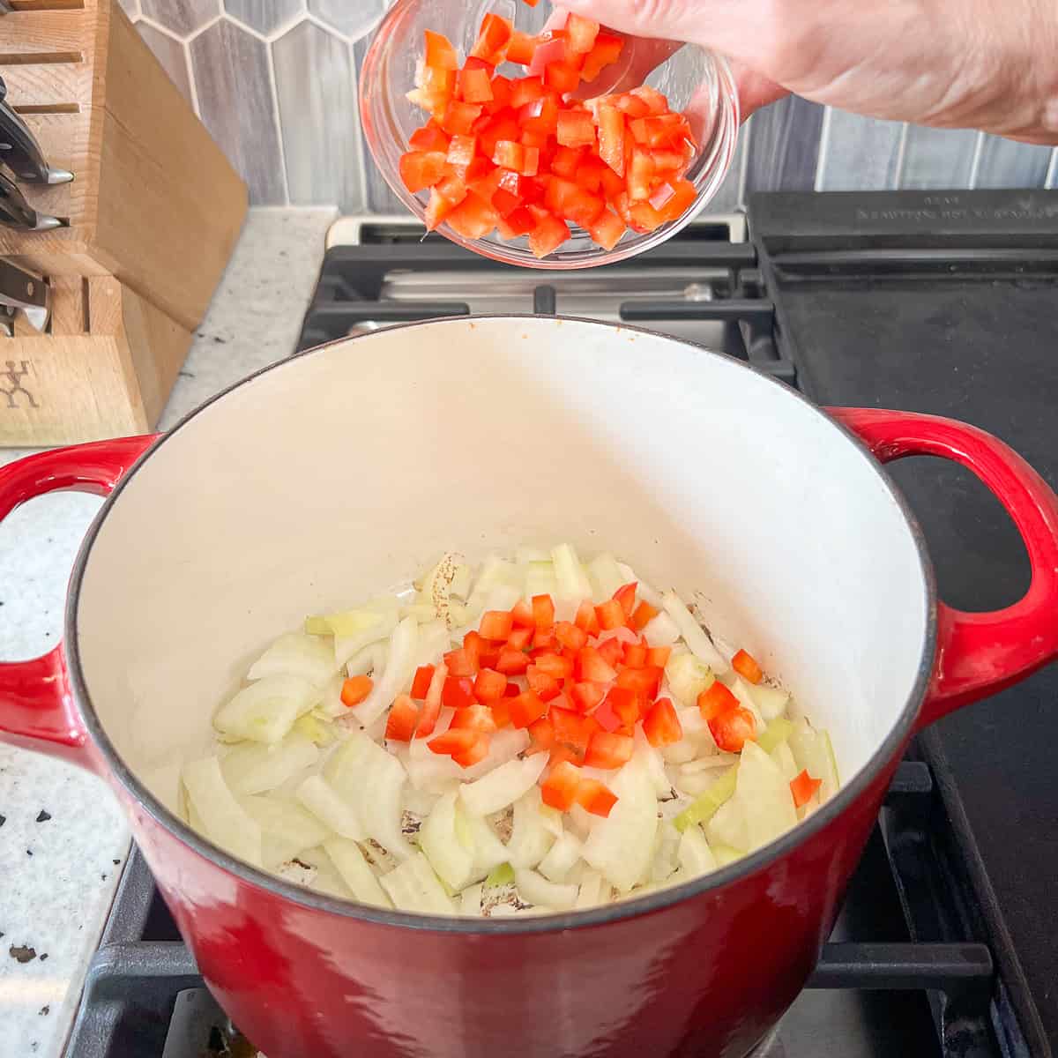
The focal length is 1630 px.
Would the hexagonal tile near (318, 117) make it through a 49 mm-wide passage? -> yes
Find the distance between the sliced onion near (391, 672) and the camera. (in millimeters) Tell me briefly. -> The depth of the sliced onion near (391, 672) is 597 mm.
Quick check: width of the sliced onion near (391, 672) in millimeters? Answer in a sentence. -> To grasp the sliced onion near (391, 672), the gripper must open about 10 mm.
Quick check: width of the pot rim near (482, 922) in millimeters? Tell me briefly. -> Measured across, the pot rim near (482, 922) comes to 208 mm.
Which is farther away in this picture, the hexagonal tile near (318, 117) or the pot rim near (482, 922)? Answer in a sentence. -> Between the hexagonal tile near (318, 117) and the pot rim near (482, 922), the one lying at greater depth is the hexagonal tile.
